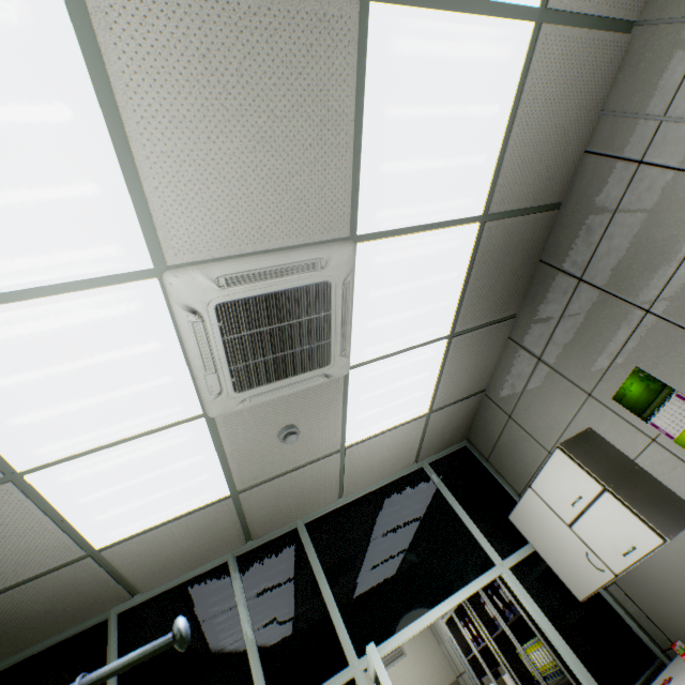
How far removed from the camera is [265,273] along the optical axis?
5.76 feet

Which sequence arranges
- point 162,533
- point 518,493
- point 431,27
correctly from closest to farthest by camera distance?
point 431,27, point 162,533, point 518,493

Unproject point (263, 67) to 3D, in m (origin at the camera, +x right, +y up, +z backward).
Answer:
(-0.31, 1.06, -1.33)

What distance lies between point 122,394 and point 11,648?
2.61m

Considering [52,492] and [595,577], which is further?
[595,577]

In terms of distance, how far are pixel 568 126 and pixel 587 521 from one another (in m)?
2.85

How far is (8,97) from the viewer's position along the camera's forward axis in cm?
108

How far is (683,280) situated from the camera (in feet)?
6.88

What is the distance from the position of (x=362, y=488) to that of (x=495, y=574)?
1.47 meters

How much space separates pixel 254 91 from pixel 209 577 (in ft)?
12.4

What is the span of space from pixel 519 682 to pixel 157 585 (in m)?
3.90

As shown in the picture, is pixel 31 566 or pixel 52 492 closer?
pixel 52 492

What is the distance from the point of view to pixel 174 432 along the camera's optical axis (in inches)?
85.2

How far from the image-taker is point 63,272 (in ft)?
4.63

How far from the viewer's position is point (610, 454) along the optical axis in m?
2.67

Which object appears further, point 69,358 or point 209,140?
point 69,358

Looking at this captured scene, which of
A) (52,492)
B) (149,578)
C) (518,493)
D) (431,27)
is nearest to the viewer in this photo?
(431,27)

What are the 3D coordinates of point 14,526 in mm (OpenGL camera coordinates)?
(-1927, -1078, -2012)

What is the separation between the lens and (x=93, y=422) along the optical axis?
1862mm

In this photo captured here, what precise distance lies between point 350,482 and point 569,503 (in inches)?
77.3

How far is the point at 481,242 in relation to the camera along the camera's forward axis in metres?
2.45

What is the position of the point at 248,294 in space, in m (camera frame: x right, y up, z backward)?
(-0.48, 0.25, -1.77)

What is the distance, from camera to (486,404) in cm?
392
